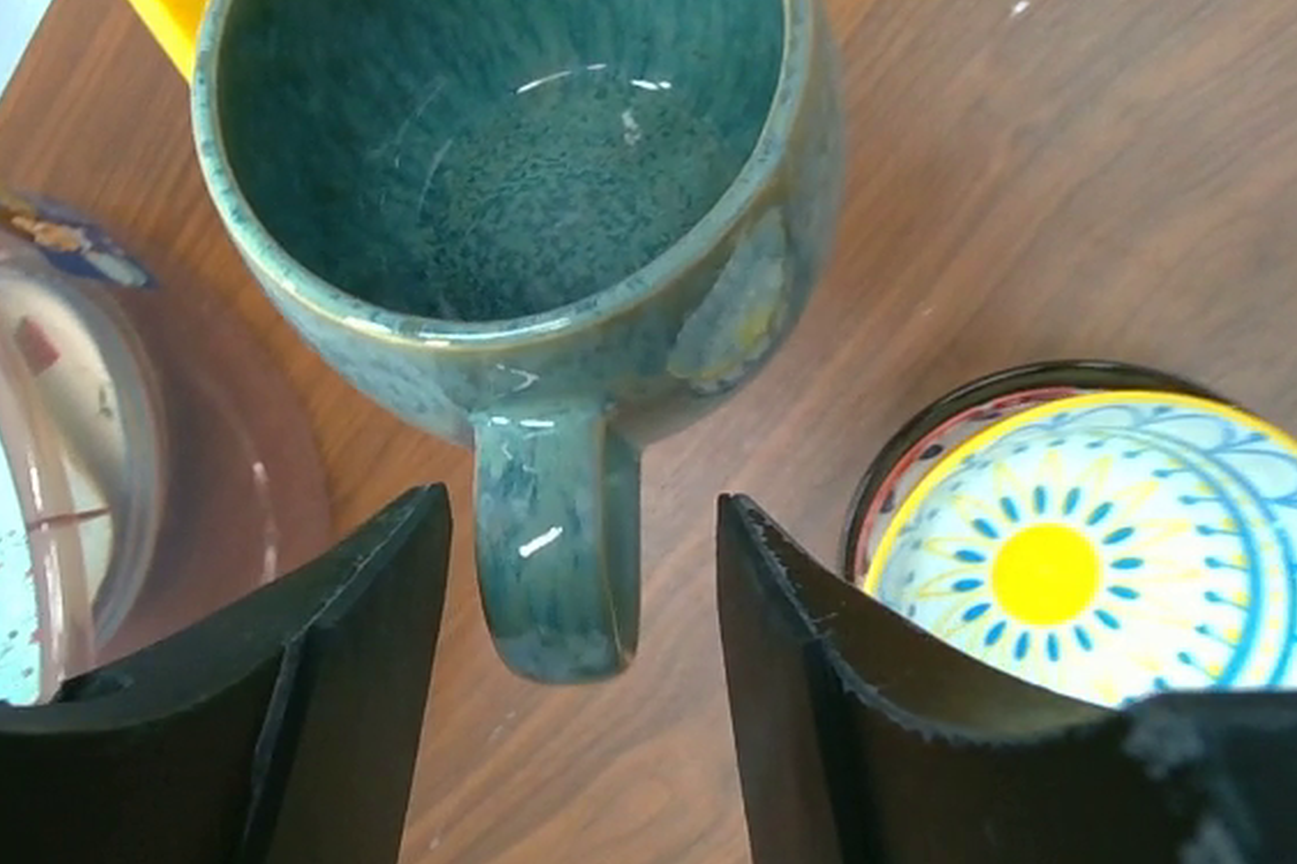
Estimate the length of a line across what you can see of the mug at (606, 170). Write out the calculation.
Real size ≈ 8.3 cm
Edges: (323, 355), (825, 29)
Size in pixels = √((825 - 323)² + (355 - 29)²) = 599 px
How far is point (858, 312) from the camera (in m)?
0.33
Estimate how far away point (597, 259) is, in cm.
17.2
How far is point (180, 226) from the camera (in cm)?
46.7
